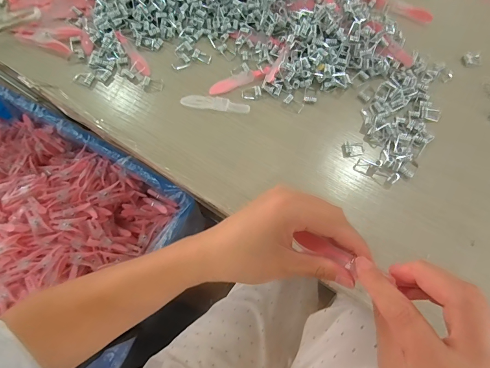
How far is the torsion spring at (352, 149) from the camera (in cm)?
33.7
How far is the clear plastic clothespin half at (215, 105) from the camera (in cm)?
35.6
